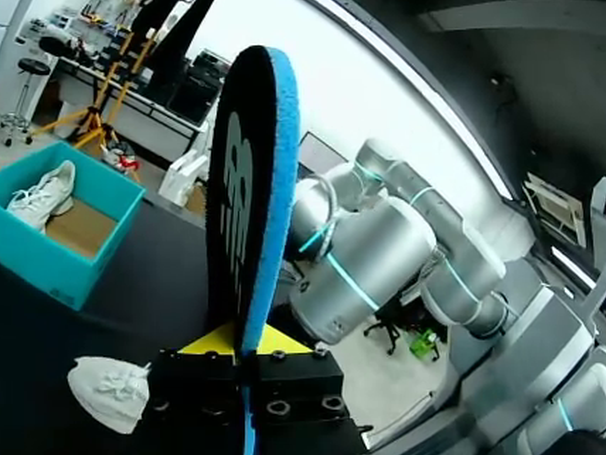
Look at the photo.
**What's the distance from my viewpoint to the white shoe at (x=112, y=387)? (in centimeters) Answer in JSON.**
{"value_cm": 31}

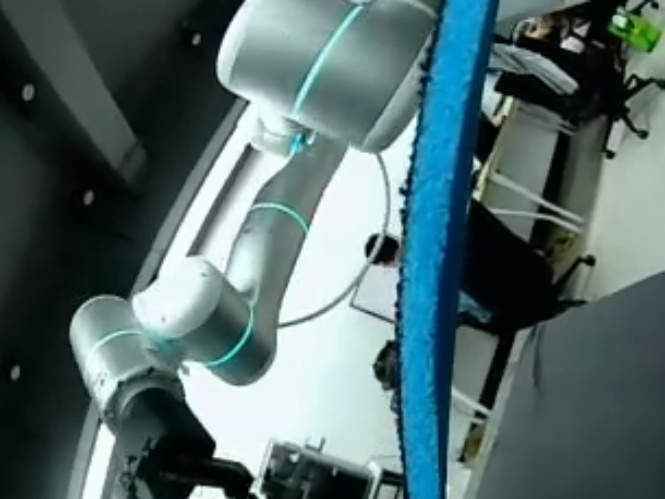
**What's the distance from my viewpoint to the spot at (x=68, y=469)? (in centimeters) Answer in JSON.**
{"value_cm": 256}

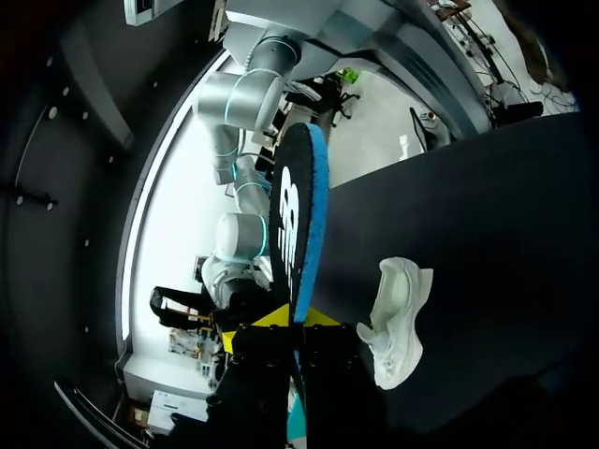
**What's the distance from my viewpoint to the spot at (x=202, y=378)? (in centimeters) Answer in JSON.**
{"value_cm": 248}

